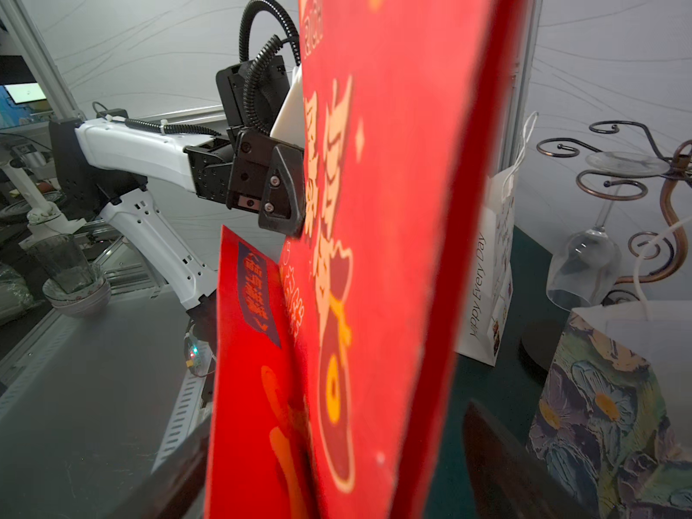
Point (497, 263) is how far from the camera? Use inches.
17.6
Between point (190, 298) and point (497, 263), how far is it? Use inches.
19.3
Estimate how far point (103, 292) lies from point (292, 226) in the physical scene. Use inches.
31.0
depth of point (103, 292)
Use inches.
29.3
